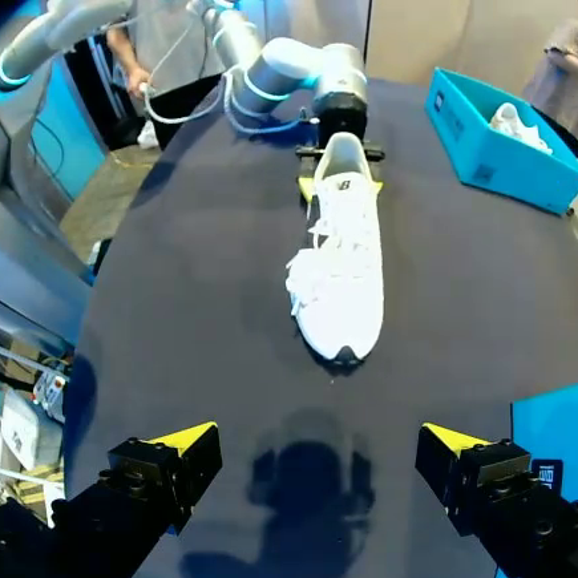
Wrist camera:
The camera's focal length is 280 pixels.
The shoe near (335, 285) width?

9.2 cm.

